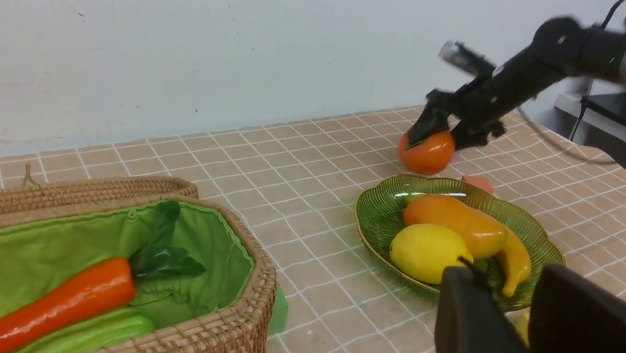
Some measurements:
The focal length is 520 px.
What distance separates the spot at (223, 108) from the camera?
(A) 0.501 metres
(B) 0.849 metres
(B)
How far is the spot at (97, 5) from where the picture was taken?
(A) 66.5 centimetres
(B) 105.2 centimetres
(A)
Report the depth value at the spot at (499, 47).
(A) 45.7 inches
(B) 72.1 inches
(A)
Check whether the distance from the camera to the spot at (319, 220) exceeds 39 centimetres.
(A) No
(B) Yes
(B)
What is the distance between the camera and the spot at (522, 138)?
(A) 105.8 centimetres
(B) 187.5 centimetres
(A)
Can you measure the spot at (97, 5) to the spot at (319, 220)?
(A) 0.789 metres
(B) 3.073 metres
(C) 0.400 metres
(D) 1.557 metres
(C)
